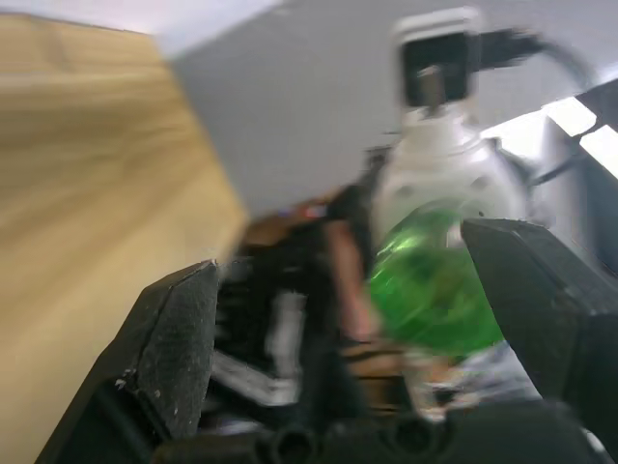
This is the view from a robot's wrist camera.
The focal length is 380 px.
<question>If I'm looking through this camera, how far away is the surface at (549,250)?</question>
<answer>Roughly 7.6 cm from the viewpoint.</answer>
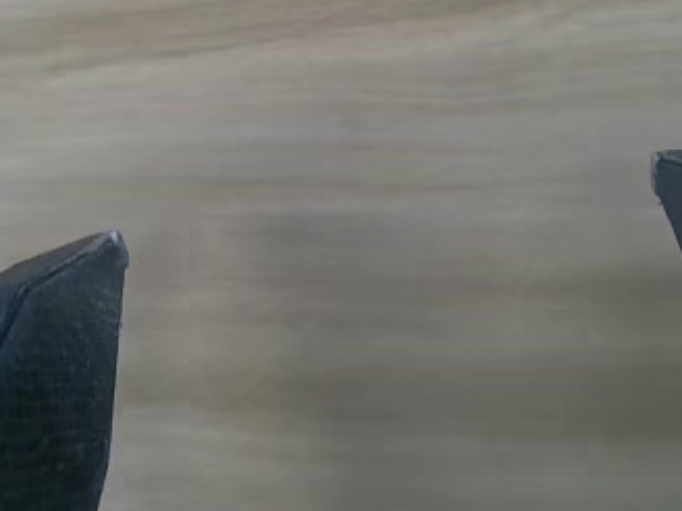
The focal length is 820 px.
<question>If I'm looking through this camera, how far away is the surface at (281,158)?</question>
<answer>Roughly 13.9 cm from the viewpoint.</answer>
